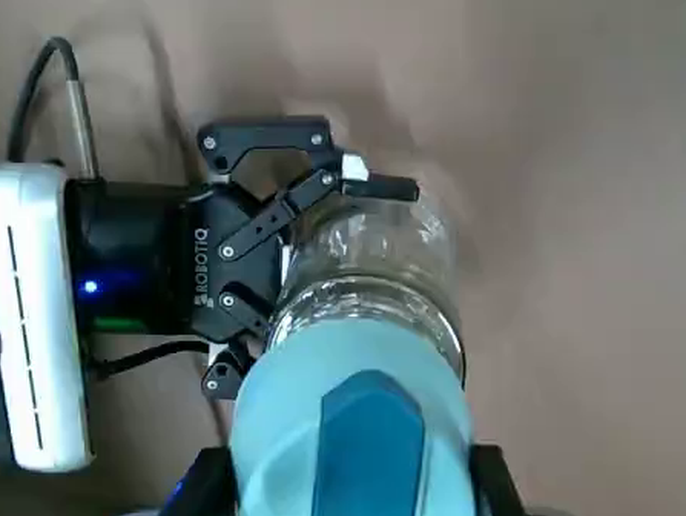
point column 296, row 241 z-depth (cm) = 28.3
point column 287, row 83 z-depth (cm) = 31.5
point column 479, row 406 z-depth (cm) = 35.3
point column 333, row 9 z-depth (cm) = 30.4
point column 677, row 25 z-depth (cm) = 29.0
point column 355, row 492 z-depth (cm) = 12.1
